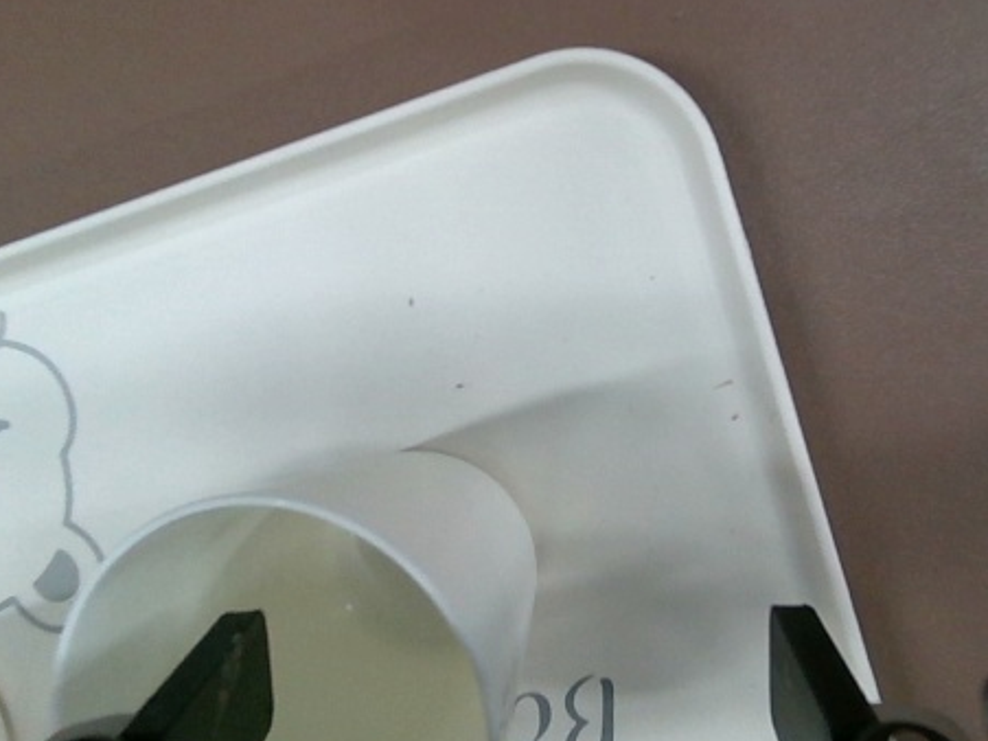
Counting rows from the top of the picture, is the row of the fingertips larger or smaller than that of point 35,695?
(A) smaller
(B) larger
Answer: (A) smaller
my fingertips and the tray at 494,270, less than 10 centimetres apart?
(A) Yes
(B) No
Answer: (A) Yes
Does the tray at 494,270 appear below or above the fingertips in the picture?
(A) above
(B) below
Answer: (A) above
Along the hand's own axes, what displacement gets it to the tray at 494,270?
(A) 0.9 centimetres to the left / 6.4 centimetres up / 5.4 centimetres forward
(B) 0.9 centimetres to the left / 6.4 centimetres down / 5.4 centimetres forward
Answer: (A) 0.9 centimetres to the left / 6.4 centimetres up / 5.4 centimetres forward
